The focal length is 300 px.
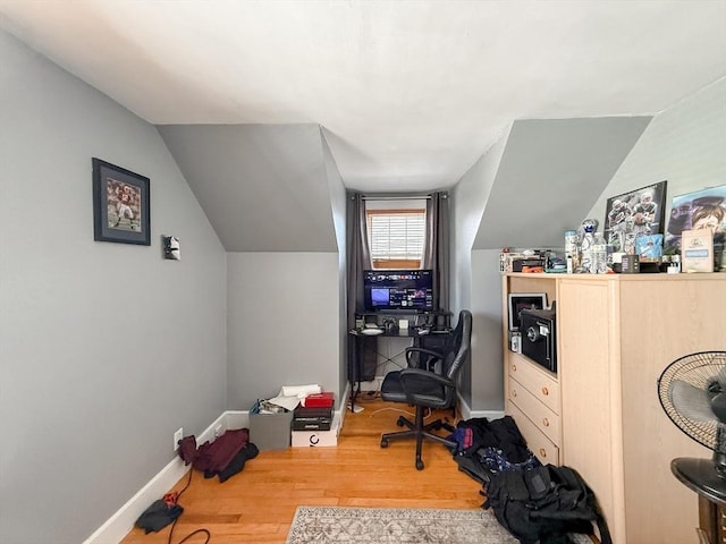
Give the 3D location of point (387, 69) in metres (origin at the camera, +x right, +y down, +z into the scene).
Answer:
(0.11, -0.92, 1.38)

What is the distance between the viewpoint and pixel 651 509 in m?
1.43

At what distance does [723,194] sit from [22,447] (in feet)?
10.9

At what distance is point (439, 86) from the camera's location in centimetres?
152

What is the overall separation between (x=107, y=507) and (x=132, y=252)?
133cm

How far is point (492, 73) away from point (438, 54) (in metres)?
0.31

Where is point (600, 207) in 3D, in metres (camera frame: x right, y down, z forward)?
(1.82, -0.49, 2.33)

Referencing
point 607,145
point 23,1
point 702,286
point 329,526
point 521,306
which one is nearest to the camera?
point 23,1

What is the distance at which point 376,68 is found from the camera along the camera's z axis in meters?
1.38

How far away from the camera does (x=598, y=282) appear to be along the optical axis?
1.57 meters

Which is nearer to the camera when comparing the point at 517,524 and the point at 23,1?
the point at 23,1

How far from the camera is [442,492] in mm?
1943

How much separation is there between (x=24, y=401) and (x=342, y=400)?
2133 mm

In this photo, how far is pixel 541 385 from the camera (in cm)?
205

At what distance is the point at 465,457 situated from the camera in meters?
2.20

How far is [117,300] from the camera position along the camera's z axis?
5.38 ft

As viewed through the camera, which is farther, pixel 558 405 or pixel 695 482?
pixel 558 405

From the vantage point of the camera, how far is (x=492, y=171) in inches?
89.4

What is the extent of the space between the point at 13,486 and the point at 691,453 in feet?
9.41

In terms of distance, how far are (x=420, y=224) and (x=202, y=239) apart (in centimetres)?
231

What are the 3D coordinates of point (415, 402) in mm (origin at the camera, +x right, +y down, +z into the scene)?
(392, 973, 2262)

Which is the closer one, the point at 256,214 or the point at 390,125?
the point at 390,125

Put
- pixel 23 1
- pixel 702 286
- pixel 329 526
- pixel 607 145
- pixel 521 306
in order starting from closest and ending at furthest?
pixel 23 1 → pixel 702 286 → pixel 329 526 → pixel 607 145 → pixel 521 306
